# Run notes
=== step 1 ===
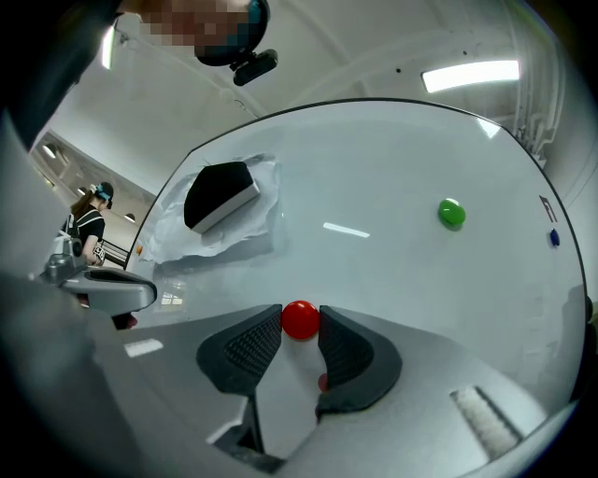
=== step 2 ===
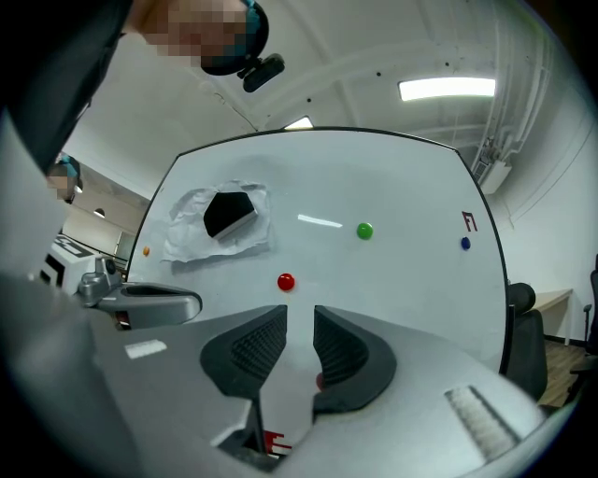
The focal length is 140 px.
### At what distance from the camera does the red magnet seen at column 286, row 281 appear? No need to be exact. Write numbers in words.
Twenty-four centimetres.

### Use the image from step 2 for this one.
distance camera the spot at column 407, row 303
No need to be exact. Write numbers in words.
Twenty centimetres.

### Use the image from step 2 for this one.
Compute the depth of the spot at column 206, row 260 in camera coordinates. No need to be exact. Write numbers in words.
Twenty-seven centimetres.

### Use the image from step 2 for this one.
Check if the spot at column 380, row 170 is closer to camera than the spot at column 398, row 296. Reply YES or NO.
NO.

